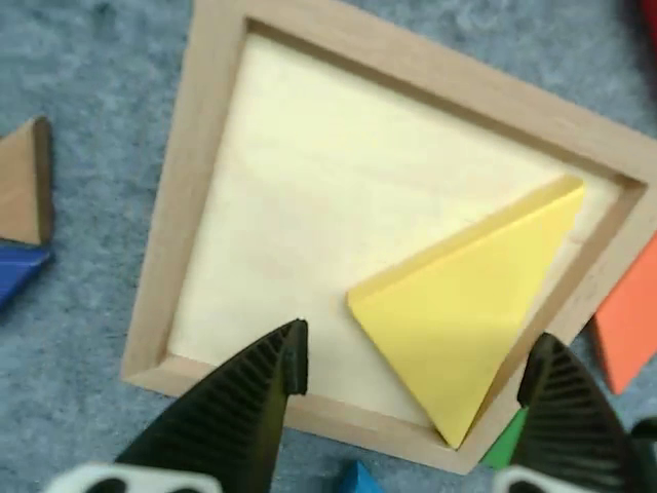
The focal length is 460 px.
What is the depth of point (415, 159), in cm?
11.7
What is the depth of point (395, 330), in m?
0.133
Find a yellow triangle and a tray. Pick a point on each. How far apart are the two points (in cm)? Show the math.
Yellow triangle: pixel (467, 329), depth ≈ 13.3 cm
Tray: pixel (170, 216), depth ≈ 12.2 cm
Difference in the image plane ≈ 8.7 cm
Depth difference = 13.3 - 12.2 = 1.1 cm
Total distance = √(difference in the image plane² + depth difference²) = √(8.7² + 1.1²) = 8.8 cm
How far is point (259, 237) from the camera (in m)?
0.127
